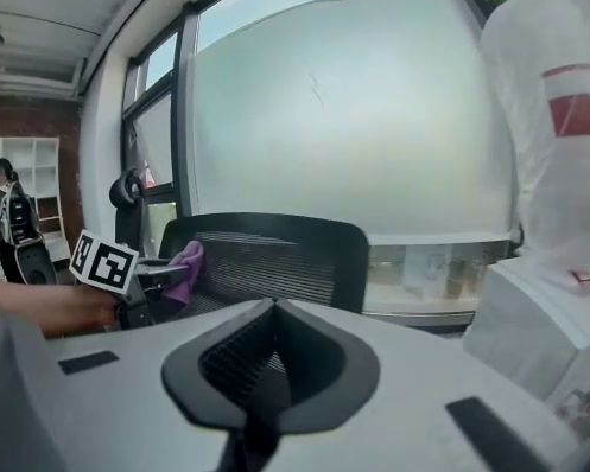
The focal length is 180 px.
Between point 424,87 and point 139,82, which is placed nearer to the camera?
point 424,87

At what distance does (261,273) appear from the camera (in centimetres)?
28.2

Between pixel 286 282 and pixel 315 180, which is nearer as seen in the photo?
pixel 286 282

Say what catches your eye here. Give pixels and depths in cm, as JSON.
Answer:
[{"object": "cloth", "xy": [181, 291], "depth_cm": 29.9}]

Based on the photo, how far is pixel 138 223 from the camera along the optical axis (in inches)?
19.64

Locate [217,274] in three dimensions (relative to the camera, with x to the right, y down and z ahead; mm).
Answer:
(-146, 77, 322)

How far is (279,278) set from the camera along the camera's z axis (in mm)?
267

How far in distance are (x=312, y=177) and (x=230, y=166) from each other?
0.45 meters

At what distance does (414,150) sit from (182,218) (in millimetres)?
811

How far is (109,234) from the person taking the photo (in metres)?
1.10

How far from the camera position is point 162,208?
3.804 ft

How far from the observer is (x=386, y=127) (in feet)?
1.92

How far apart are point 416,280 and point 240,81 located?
4.397 feet

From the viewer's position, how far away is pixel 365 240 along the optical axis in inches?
8.10

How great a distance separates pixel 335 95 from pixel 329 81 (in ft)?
0.24

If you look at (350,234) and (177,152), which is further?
(177,152)

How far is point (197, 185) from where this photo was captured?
97.5 cm

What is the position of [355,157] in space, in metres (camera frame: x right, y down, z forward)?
(0.247, -0.307, 0.657)
